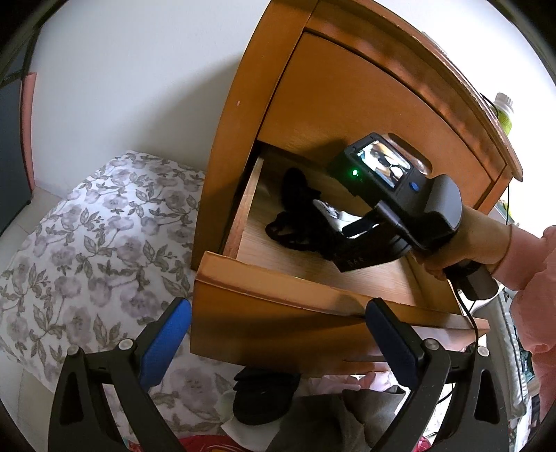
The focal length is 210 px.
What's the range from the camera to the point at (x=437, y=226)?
12.5 centimeters

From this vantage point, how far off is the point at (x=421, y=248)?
14.4 centimeters

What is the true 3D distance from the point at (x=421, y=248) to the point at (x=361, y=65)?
19.7 centimeters

